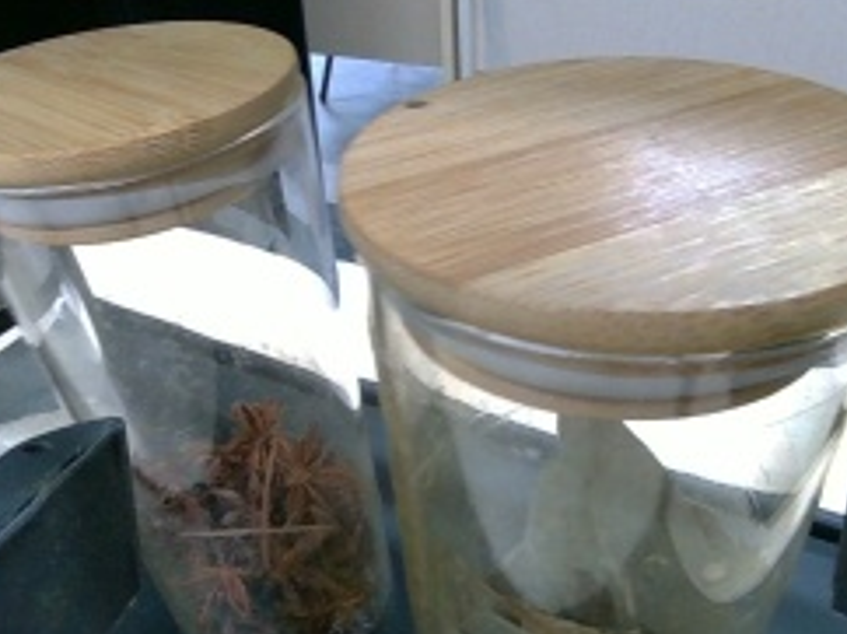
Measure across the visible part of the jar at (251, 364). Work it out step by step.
Physical span ≈ 15.7 cm
Edges: (64, 39), (384, 594)
Apparent span = sqrt((384 - 64)^2 + (594 - 39)^2) = 641 px
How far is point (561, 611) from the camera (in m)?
0.106
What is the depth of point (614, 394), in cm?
7.6
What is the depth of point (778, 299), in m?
0.067
